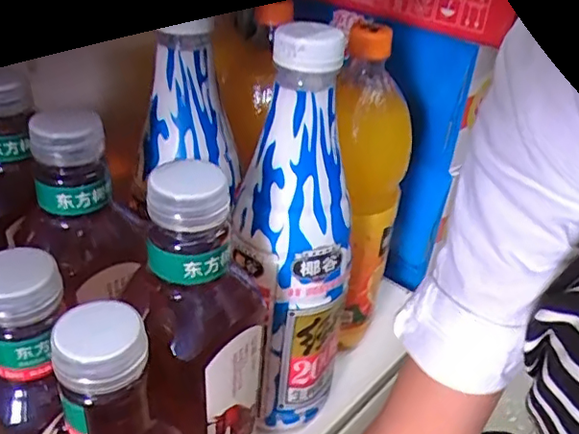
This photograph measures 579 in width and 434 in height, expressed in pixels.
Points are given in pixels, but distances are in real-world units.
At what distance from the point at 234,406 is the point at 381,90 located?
0.23m

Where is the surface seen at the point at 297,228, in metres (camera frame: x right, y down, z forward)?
(0.005, 0.007, 0.358)

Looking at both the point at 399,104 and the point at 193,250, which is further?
the point at 399,104

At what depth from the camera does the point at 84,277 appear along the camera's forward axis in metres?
0.34

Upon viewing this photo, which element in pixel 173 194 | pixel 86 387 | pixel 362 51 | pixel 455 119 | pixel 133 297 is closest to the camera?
pixel 86 387

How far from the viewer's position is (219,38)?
410 millimetres

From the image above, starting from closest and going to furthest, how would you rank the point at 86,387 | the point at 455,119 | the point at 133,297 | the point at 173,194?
the point at 86,387, the point at 173,194, the point at 133,297, the point at 455,119

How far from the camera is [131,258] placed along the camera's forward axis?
365mm

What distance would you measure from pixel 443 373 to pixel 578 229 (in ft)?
0.30

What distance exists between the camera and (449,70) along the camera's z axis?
0.51 meters

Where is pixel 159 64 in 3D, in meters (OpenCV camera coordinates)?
(-0.082, -0.097, 0.372)

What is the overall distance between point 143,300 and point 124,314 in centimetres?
5.3

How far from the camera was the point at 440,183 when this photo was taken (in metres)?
0.56

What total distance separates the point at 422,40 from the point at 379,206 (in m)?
0.16

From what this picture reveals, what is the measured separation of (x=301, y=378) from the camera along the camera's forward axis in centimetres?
42.1

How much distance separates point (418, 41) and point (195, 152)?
0.24m

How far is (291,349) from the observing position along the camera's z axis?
1.325 feet

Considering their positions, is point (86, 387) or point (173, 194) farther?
point (173, 194)

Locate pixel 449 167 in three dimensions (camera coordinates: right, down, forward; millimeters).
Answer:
(151, -47, 552)

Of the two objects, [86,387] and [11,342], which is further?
[11,342]

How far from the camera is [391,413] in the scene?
0.33 metres

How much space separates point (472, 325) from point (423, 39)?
0.31 meters

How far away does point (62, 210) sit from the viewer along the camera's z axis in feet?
1.12
